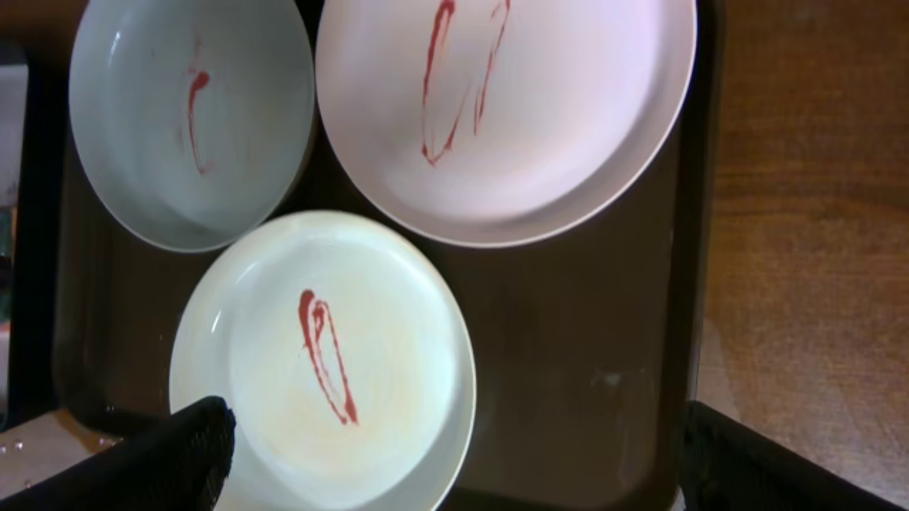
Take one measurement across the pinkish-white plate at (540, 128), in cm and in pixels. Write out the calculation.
Actual size ≈ 17.8 cm
Opposite edges: (324, 123), (673, 123)
Size in pixels = 673 − 324 = 349 px
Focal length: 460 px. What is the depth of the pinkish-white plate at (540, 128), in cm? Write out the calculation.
Distance = focal length × actual size ÷ size in pixels = 460 × 17.8 ÷ 349 = 23.5 cm
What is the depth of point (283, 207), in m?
0.289
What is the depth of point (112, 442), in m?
0.318
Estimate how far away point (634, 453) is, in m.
0.230
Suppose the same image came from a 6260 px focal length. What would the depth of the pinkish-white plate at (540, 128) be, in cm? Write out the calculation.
Distance = focal length × actual size ÷ size in pixels = 6260 × 17.8 ÷ 349 = 319.3 cm
